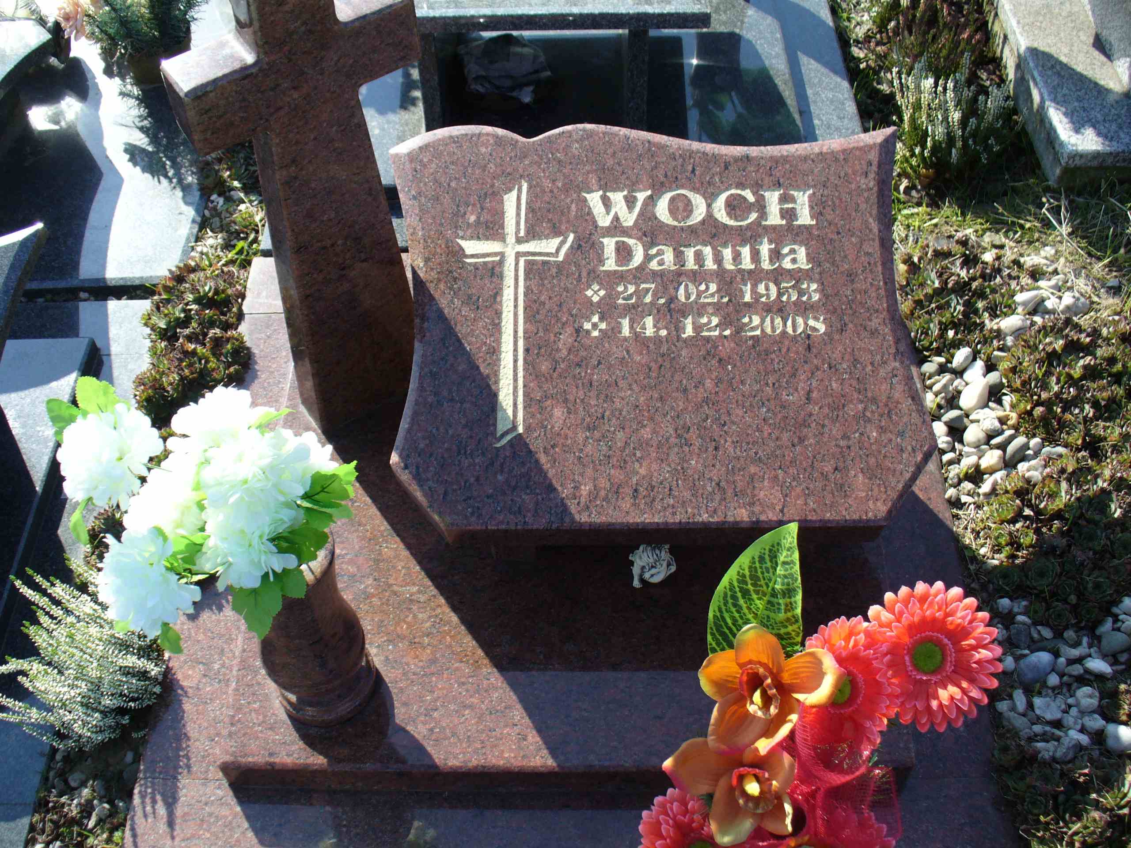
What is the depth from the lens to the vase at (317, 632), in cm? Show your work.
Edges: (303, 565), (353, 715)
Physical size across the view ~ 15.5 cm
Size in the image = sqrt((353 - 303)**2 + (715 - 565)**2) = 158 px
Focal length ~ 1210 px
Depth = focal length * physical size / size in the image = 1210 * 15.5 / 158 = 118.7 cm
